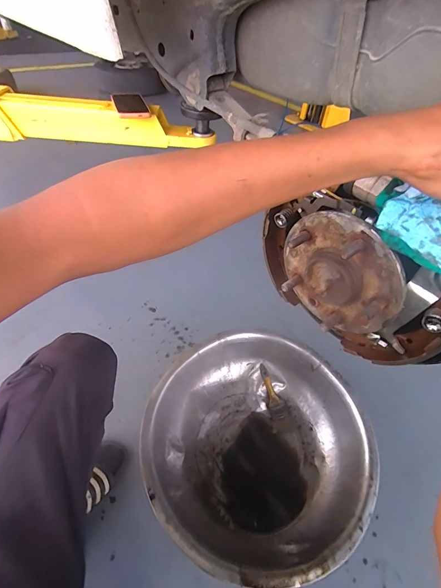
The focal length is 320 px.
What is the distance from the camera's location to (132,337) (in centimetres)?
103.4

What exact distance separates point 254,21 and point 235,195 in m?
0.63

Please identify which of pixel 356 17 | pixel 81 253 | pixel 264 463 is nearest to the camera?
pixel 81 253

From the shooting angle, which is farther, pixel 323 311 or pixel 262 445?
pixel 262 445

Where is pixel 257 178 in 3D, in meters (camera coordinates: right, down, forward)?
(0.025, -0.078, 0.211)

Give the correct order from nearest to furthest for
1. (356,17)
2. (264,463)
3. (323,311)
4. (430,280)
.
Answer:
(430,280) → (323,311) → (356,17) → (264,463)

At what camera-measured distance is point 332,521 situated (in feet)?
2.25

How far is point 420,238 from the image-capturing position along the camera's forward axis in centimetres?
26.1

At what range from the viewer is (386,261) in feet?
0.99

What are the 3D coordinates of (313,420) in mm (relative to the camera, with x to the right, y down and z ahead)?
(251, 340, 865)

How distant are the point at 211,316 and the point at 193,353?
300 millimetres

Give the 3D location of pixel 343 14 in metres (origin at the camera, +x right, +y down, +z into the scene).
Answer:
(0.202, -0.460, 0.499)

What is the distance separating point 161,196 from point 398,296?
0.815ft

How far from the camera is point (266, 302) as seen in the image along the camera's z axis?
1.10m

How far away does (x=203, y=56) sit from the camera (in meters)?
0.64

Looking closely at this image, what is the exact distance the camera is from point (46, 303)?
101.5cm

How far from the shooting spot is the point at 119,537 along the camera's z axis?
27.35 inches

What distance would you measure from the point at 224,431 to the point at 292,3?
3.085ft

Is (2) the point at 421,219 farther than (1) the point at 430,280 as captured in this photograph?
No

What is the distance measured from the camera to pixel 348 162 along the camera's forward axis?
0.676 feet

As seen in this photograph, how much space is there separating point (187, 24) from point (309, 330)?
87.7 cm

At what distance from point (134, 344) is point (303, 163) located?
91.5 centimetres

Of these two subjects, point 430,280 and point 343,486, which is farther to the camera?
point 343,486
